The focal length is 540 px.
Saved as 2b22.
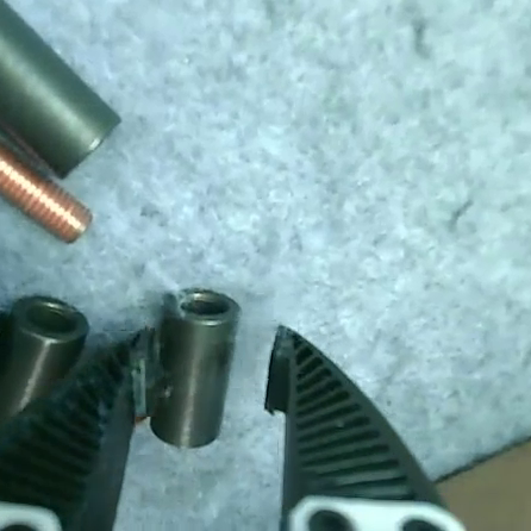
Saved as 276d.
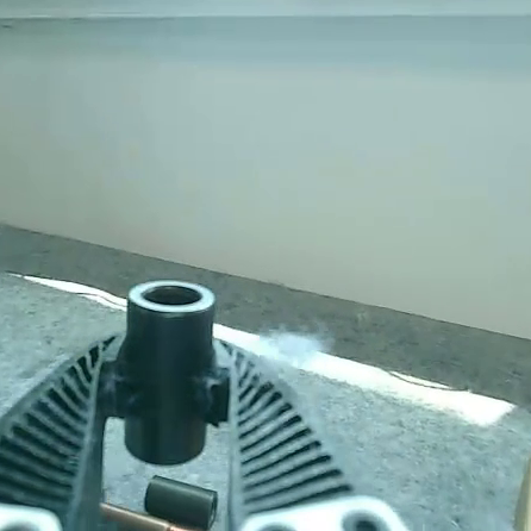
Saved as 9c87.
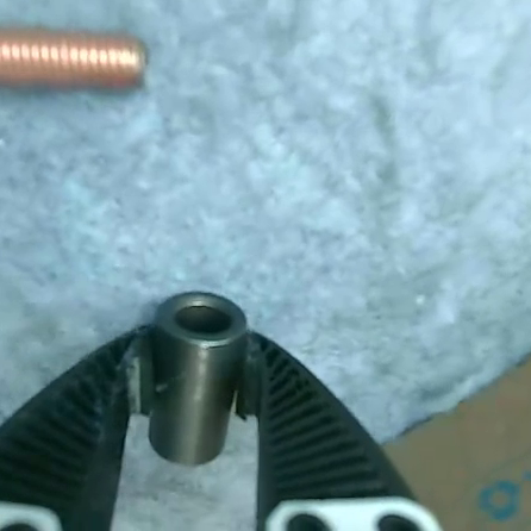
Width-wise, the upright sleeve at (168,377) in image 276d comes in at 0.9 in.
